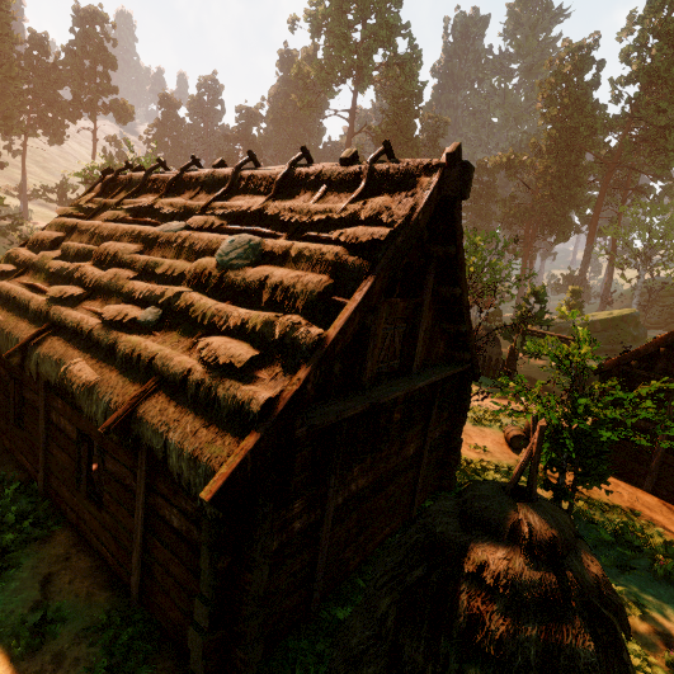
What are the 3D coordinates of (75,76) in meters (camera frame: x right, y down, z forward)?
(-37.03, -36.78, 54.24)

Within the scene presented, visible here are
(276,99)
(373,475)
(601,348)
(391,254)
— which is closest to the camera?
(391,254)

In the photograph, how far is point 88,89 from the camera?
58516 millimetres

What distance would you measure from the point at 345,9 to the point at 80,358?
69.2m

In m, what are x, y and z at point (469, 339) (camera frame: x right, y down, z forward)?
(3.17, 0.04, 10.16)

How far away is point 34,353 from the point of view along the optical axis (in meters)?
7.43

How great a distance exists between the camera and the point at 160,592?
609 centimetres

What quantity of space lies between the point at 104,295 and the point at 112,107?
62.3 m

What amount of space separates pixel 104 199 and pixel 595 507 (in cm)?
1705

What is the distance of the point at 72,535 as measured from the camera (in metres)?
7.70

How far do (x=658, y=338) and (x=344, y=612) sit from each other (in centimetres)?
1278

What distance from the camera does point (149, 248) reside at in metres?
8.83

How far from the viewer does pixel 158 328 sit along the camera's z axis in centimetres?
671

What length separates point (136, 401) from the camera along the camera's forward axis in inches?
215

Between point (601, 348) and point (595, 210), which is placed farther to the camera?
point (595, 210)

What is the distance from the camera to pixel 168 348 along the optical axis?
20.1 ft

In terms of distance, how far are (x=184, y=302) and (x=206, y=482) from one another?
127 inches

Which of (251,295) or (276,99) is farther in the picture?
(276,99)

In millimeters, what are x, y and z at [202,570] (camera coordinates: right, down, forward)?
(-1688, 2888, 4973)

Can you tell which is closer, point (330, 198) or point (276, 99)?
point (330, 198)

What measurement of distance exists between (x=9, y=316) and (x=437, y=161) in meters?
9.80

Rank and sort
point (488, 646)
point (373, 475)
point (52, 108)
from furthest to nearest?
point (52, 108) > point (373, 475) > point (488, 646)

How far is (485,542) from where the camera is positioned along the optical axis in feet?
14.3
